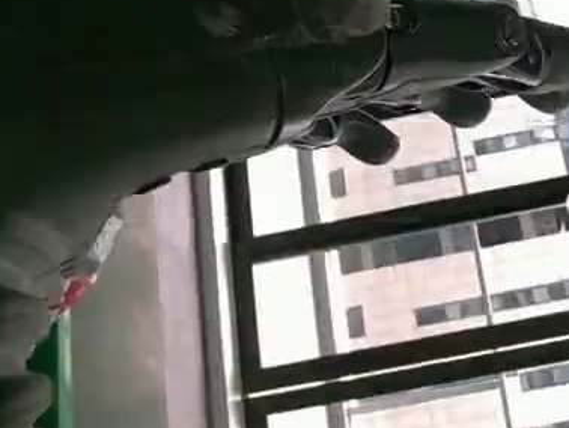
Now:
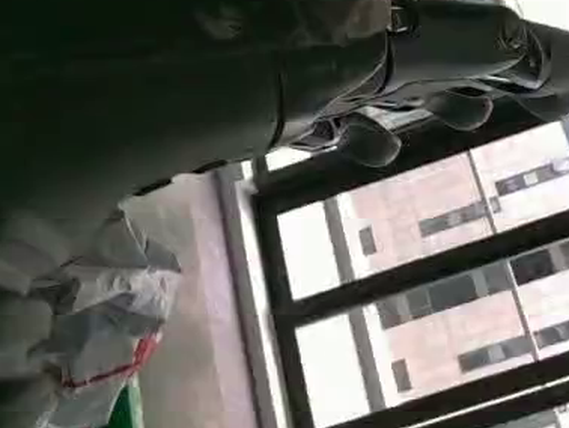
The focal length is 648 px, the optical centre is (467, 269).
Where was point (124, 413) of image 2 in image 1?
[52, 344]
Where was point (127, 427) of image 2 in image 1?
[54, 357]
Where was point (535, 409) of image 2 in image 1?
[484, 371]
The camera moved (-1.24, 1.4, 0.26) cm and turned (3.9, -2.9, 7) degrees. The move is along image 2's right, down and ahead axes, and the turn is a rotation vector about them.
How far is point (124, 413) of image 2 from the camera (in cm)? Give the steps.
Same point in image 1: (52, 344)
Lens distortion: too large to triangulate
Depth ≈ 43.9 cm
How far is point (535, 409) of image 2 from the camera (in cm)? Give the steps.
Same point in image 1: (484, 371)
Lens distortion: small
With the camera's turn undone = (484, 371) rotated by (-3.9, 2.9, -7) degrees = (533, 412)
Shift in y = 412 − 409 = 3 px, too small to triangulate
Depth ≈ 231.6 cm
